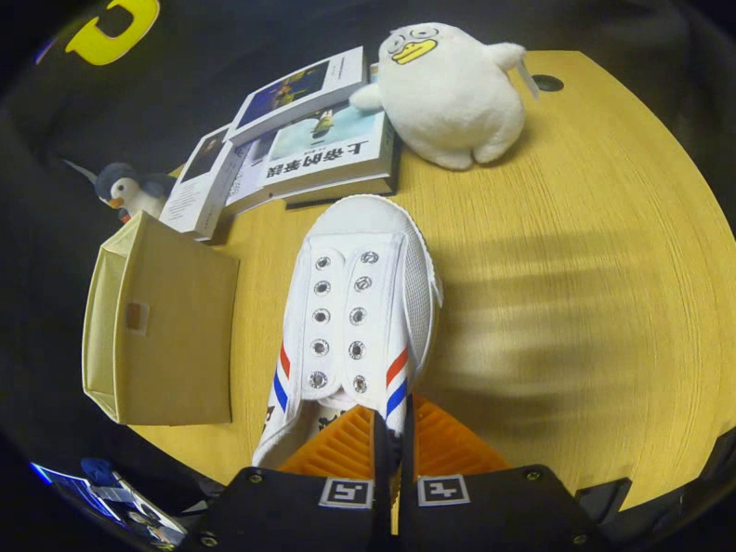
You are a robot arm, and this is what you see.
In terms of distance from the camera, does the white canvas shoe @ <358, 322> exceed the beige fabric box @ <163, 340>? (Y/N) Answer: N
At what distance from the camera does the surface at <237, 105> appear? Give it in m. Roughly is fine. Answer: 0.62 meters
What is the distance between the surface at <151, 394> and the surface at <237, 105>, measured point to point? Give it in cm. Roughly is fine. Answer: 76 centimeters
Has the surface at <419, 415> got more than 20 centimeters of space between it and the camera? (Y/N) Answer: N
